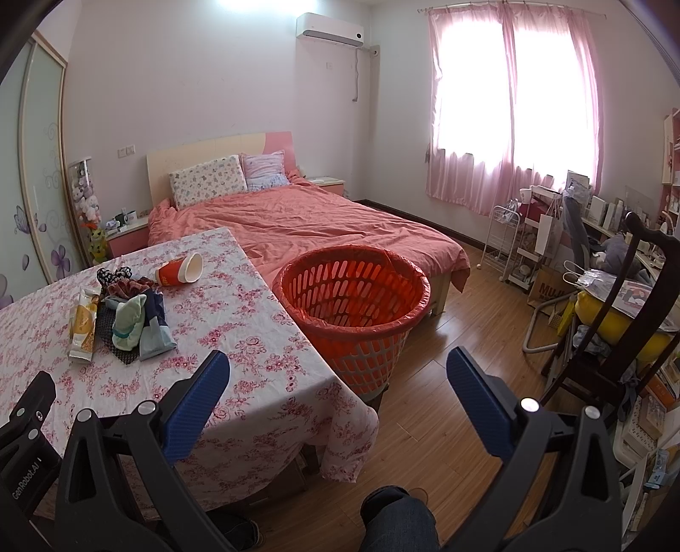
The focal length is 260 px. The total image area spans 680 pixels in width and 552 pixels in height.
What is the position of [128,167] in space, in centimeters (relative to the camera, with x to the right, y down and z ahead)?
(-187.0, -97.5, 161.2)

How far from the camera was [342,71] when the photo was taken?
7.958 feet

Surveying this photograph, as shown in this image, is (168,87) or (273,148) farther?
(273,148)

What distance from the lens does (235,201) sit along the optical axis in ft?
6.348

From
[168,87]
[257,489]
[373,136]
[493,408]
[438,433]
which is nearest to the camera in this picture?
[493,408]

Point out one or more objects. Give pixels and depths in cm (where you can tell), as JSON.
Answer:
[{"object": "bed", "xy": [306, 225], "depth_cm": 143.2}, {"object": "orange basket", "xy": [353, 306], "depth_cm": 63.1}, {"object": "dark wooden chair", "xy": [616, 323]}]

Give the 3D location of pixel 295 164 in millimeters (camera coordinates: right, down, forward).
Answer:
(-450, -1165, 2528)

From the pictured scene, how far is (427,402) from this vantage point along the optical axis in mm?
993

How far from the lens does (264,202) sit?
187.9 cm

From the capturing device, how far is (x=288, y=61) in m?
2.034

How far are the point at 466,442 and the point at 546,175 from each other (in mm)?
2055

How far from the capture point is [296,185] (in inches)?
90.71

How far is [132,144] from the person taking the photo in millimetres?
1544

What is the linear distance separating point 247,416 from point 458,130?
2729mm

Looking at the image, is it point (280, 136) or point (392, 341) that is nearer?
point (392, 341)

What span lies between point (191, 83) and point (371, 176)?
2.432 metres

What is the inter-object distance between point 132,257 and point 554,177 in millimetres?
2594

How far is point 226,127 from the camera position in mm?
2043
